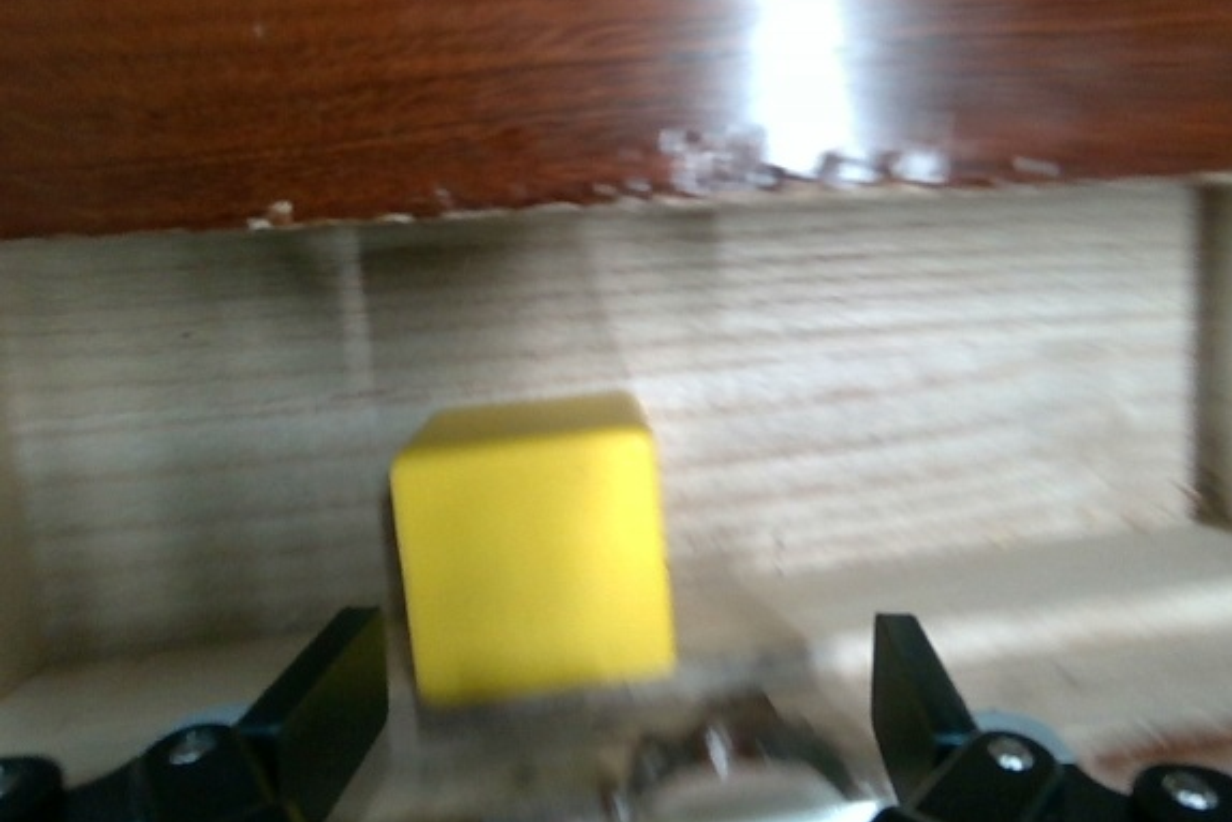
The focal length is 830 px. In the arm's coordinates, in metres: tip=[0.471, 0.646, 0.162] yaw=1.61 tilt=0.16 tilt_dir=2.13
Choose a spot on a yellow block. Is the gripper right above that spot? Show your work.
Yellow block: pixel (526, 501)
Where the gripper would land: (637, 634)
Offset right in the image ≈ -0.020 m
Offset up in the image ≈ 0.029 m
Image right, in the arm's axes = (cos(yaw), sin(yaw)) = (cos(1.61), sin(1.61)) = (-0.039, 0.999)
Image up, in the arm's axes = (-sin(yaw), cos(yaw)) = (-0.999, -0.039)
Move = offset right × image right + offset up × image up = -0.020 × (-0.039, 0.999) + 0.029 × (-0.999, -0.039) = (-0.028, -0.021) m
Goal = tip + move = (0.471, 0.646) + (-0.028, -0.021) = (0.443, 0.625) m
Length of the move = √((-0.028)² + (-0.021)²) = 0.035 m
Lined up (within 0.02 m)? 0.035 ≥ 0.02, so no
